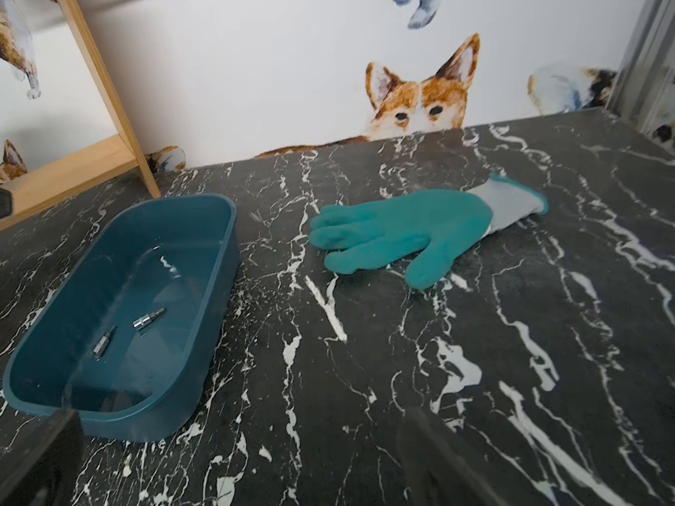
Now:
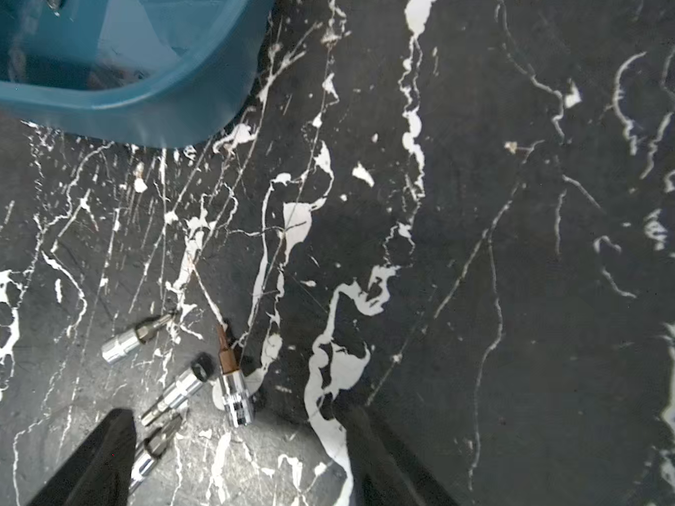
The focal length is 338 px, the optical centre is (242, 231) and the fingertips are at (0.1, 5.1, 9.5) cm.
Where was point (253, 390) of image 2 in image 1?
out of view
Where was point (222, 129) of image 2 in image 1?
[182, 426]
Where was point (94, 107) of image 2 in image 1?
[108, 420]
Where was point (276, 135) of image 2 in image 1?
[214, 429]
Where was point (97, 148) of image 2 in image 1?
[104, 445]
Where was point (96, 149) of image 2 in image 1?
[103, 445]
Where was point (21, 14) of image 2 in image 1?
[78, 363]
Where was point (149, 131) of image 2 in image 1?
[138, 431]
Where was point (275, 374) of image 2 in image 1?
out of view
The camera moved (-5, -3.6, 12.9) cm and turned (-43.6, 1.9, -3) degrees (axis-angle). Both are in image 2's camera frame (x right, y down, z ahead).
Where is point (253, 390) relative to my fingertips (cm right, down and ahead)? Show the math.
Same point in image 1: out of view, so can't triangulate
Depth by eye ≈ 14.9 cm
Right of the camera ≈ 0.5 cm
Down from the camera ≈ 6.6 cm
Offset = (right, down, depth) − fingertips = (0.5, 6.6, 14.9) − (0.1, 5.1, 9.5) = (0.4, 1.5, 5.4) cm
Would closing now pinch that exact spot? no
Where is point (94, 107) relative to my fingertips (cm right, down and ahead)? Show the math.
Same point in image 1: (108, 420)
Lens distortion: small, but non-square pixels can throw off triangulation
Depth by eye ≈ 10.5 cm
Right of the camera ≈ -4.6 cm
Down from the camera ≈ -3.6 cm
Offset = (right, down, depth) − fingertips = (-4.6, -3.6, 10.5) − (0.1, 5.1, 9.5) = (-4.7, -8.7, 1.0) cm
Would closing now pinch that exact spot? no
